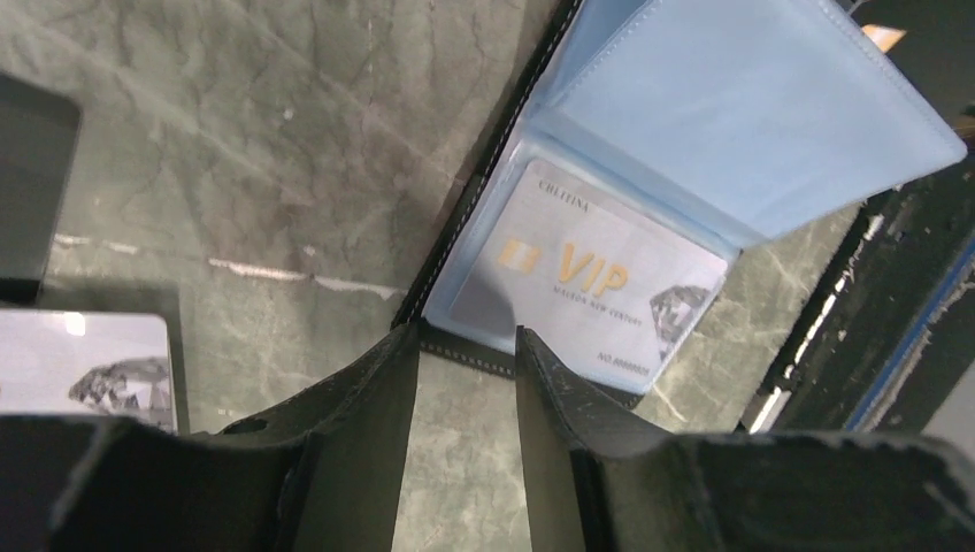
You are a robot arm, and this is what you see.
fingertip plane to the silver VIP card near <586, 273>: 2.0 centimeters
the silver VIP card near <586, 273> lateral side: Right
